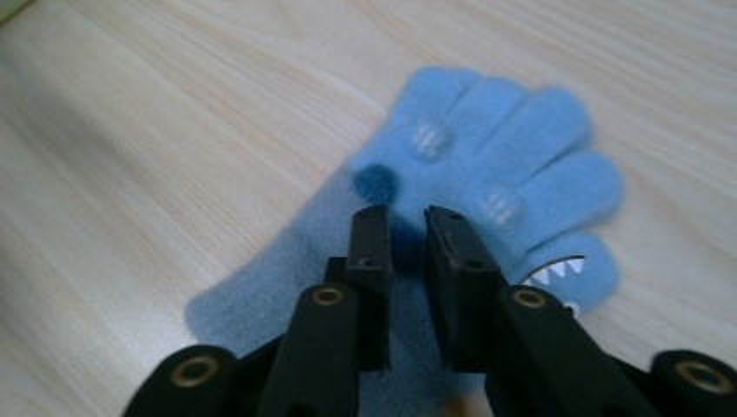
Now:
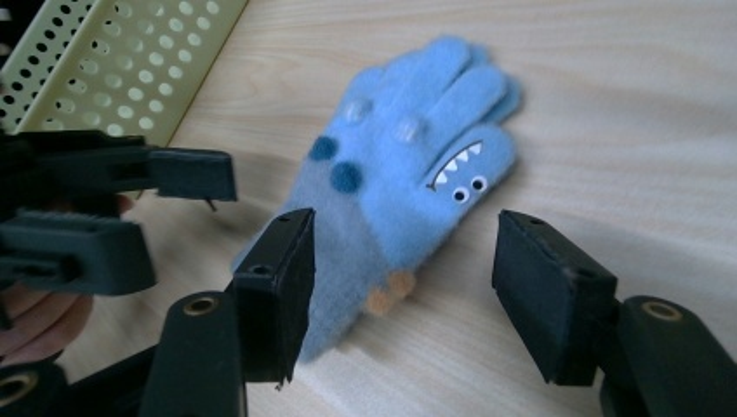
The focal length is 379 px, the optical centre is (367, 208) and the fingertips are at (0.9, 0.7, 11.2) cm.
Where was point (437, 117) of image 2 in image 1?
[534, 200]
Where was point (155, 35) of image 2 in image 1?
out of view
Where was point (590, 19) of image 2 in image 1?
[701, 148]
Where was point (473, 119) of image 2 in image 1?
[577, 222]
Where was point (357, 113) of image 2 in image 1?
[434, 147]
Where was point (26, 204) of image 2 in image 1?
out of view
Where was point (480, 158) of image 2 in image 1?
[580, 281]
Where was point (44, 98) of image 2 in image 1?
out of view
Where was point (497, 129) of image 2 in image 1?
[602, 247]
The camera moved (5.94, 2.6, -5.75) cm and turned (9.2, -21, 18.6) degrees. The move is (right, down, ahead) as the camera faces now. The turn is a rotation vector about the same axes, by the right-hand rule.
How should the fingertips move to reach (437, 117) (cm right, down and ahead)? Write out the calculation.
Same point in image 1: (534, 200)
Lens distortion: small
Without the rotation = (534, 200) rotated by (-9.2, 21, -18.6) degrees = (734, 172)
Parallax in x = 734 - 437 = 297 px
Pixels from centre = 734 - 367 = 367 px
Depth = (focal length × move right - pixels from centre × move ahead) / parallax = (379 × 5.94 - 367 × (-5.75)) / 297 = (2251.26 - (-2110.25)) / 297 = 4361.51 / 297 = 14.7 cm
Right of the camera = (x - centre x) × depth / focal length = (437 - 367) × 14.7 / 379 = 2.7 cm
Down from the camera = (y - centre y) × depth / focal length = (117 - 208) × 14.7 / 379 = -3.5 cm
From the fingertips = (right, down, depth) - fingertips = (2.7, -3.5, 14.7) - (0.9, 0.7, 11.2) = (1.8, -4.2, 3.5) cm
Between the fingers? no
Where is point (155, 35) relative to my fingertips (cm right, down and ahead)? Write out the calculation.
Same point in image 1: out of view, so can't triangulate
Estimated depth ≈ 27.1 cm
Right of the camera ≈ -15.3 cm
Down from the camera ≈ -12.5 cm
From the fingertips = (right, down, depth) - fingertips = (-15.3, -12.5, 27.1) - (0.9, 0.7, 11.2) = (-16.2, -13.2, 15.9) cm
Between the fingers? no
